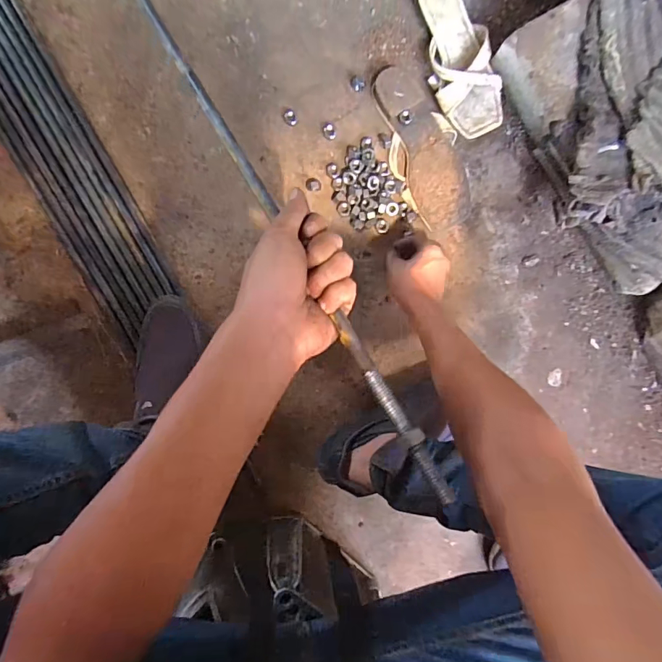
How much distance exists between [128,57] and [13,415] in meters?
0.53

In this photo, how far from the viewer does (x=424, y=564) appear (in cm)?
66.6

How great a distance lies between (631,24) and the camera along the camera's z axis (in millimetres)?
599

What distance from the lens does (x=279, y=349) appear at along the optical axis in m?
0.28

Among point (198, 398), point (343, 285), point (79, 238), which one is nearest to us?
point (198, 398)

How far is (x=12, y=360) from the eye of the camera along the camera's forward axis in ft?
1.98

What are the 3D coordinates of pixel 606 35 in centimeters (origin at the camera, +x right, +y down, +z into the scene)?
(37.8, -40.5, 59.8)

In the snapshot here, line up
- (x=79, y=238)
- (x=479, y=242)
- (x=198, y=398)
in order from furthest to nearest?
(x=479, y=242) → (x=79, y=238) → (x=198, y=398)

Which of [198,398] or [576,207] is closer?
[198,398]

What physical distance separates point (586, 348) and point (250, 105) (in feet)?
2.08

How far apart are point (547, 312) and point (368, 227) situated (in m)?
0.31

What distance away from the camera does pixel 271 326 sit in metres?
0.28

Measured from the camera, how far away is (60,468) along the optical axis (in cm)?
39.4

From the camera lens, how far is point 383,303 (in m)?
0.66

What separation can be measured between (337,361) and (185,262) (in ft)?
0.86

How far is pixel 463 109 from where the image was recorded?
65.2 centimetres

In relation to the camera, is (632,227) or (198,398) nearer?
(198,398)

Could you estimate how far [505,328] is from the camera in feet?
2.21

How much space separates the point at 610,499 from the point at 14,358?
0.74 m

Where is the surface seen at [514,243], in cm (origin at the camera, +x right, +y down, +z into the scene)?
(28.4, -13.5, 67.3)

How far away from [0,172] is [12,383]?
292 millimetres

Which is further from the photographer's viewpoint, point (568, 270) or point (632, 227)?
point (568, 270)

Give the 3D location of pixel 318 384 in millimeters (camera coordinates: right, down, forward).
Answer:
(-19, 80, 646)
